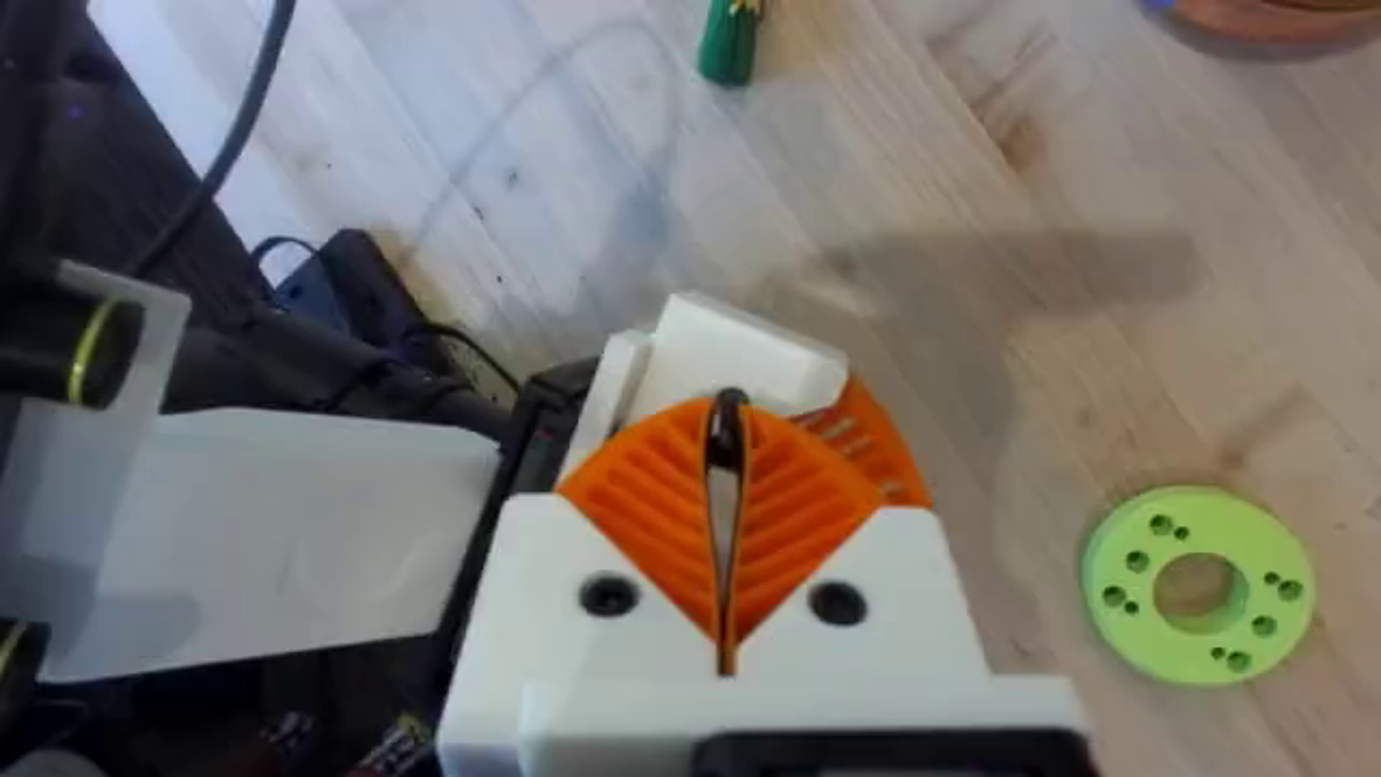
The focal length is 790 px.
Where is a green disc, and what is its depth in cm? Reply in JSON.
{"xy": [1205, 648], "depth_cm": 34.4}
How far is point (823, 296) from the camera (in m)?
0.381
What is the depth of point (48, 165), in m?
0.118
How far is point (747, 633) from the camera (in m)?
0.114
